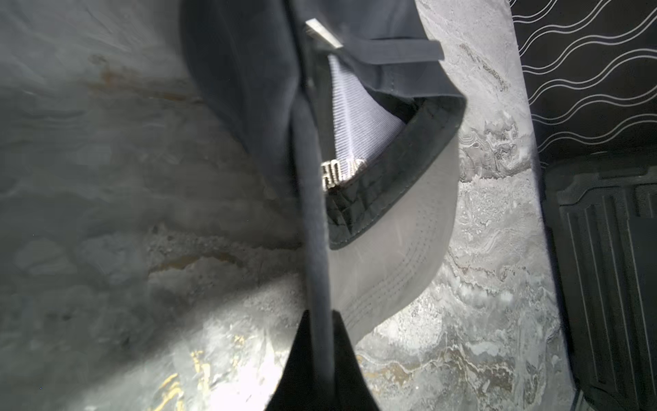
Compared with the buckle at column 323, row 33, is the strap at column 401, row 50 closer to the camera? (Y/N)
N
